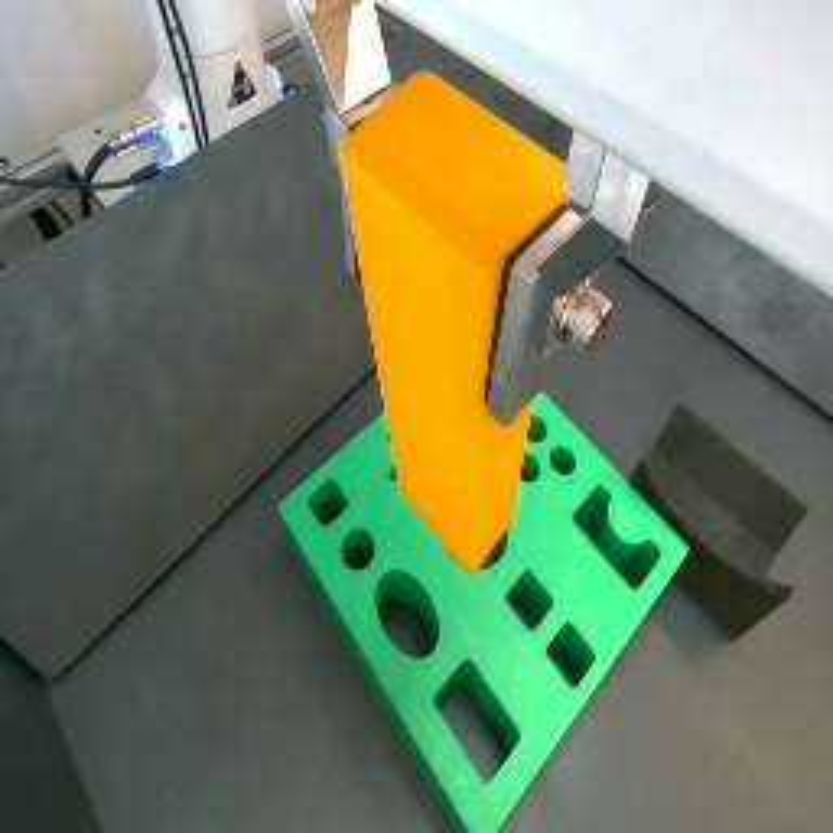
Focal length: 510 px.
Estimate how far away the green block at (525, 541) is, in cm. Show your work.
Real span ≈ 22.6 cm
Endpoints: (376, 677), (610, 466)
Span in the image = √((610 - 376)² + (677 - 466)²) = 315 px
Depth = focal length · real span / span in the image = 510 · 22.6 / 315 = 36.6 cm
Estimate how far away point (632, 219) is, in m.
0.10
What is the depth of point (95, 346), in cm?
38.6
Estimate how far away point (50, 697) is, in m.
0.38
